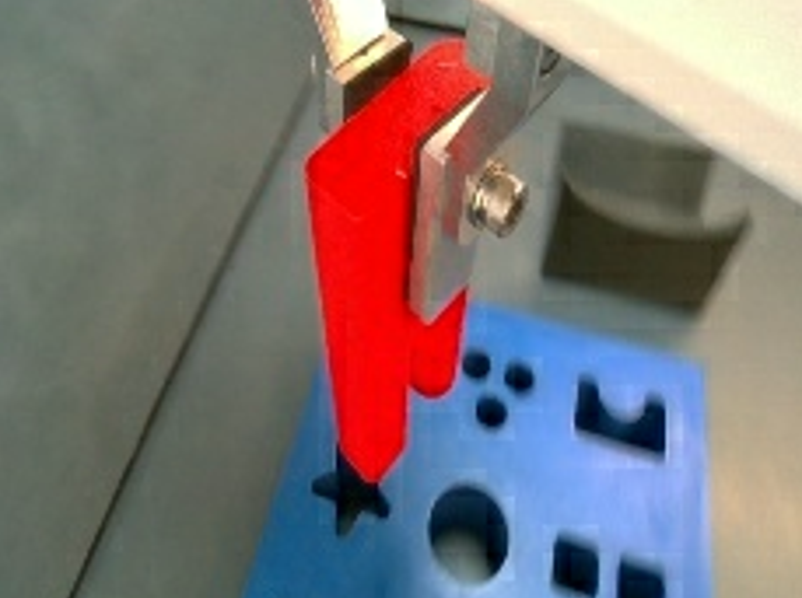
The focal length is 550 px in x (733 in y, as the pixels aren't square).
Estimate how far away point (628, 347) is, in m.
0.338
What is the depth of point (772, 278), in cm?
41.9
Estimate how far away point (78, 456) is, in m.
0.351
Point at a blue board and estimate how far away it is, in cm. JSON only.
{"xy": [537, 568], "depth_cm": 28.4}
